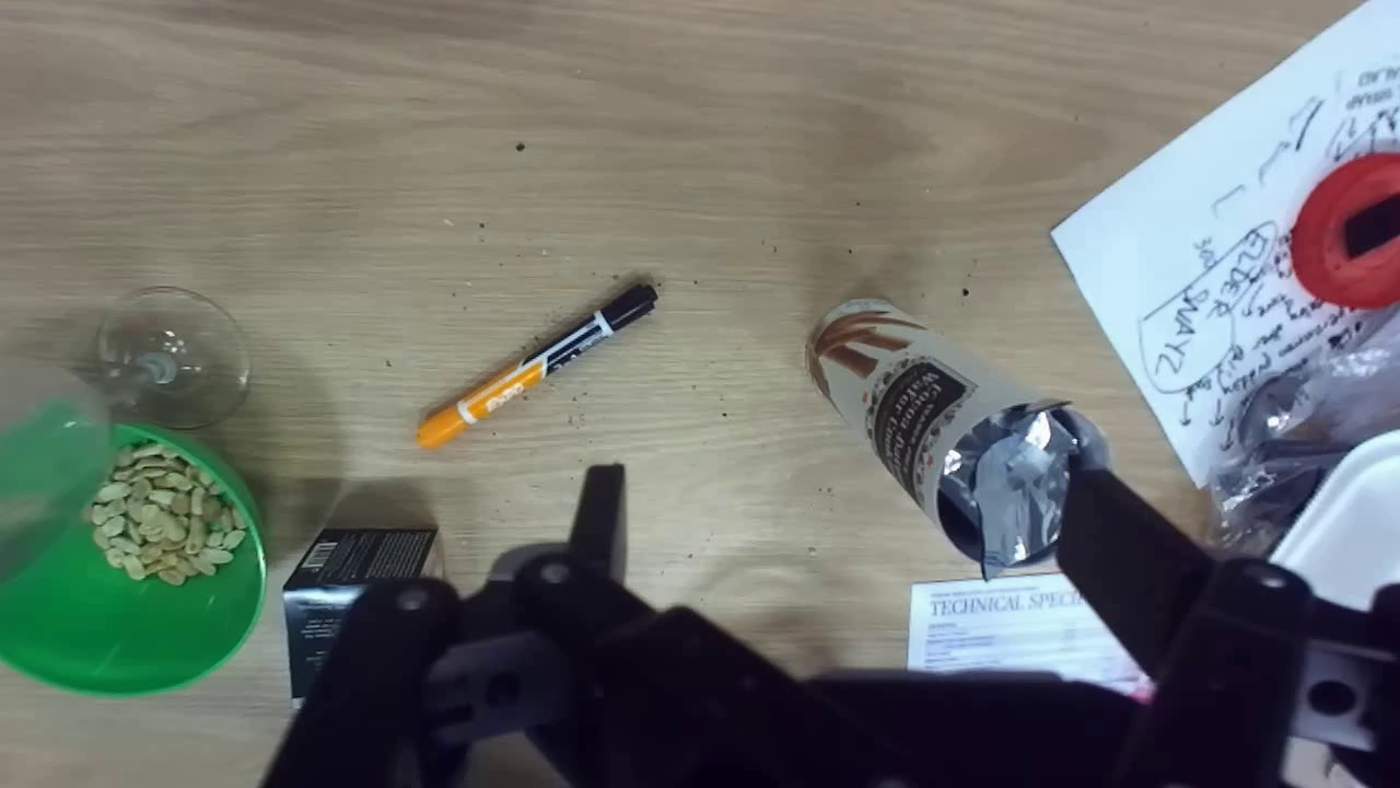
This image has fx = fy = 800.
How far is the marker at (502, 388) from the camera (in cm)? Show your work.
Real span ≈ 15.8 cm
Endpoints: (418, 443), (654, 290)
Span in the image = √((654 − 418)² + (443 − 290)²) = 281 px
Depth = focal length × real span / span in the image = 800 × 15.8 / 281 = 45.0 cm
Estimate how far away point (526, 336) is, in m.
0.45
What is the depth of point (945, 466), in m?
0.28
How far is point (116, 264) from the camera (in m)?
0.42
